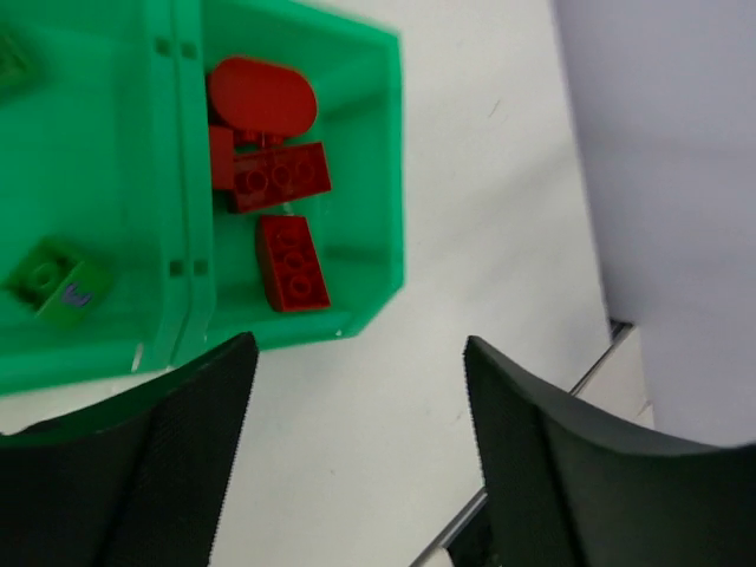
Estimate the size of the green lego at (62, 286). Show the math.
Actual size ≈ 3.6 cm
Edge pixels: (27, 257), (91, 309)
Size in the image = sqrt((91 - 27)^2 + (309 - 257)^2) = 82 px
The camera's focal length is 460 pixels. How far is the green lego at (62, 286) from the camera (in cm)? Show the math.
Distance = focal length * actual size / size in the image = 460 * 3.6 / 82 = 20.2 cm
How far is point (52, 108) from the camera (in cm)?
22.3
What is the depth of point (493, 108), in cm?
41.5
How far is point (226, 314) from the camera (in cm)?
25.5
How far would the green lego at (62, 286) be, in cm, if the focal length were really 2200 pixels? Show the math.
Distance = focal length * actual size / size in the image = 2200 * 3.6 / 82 = 96.6 cm
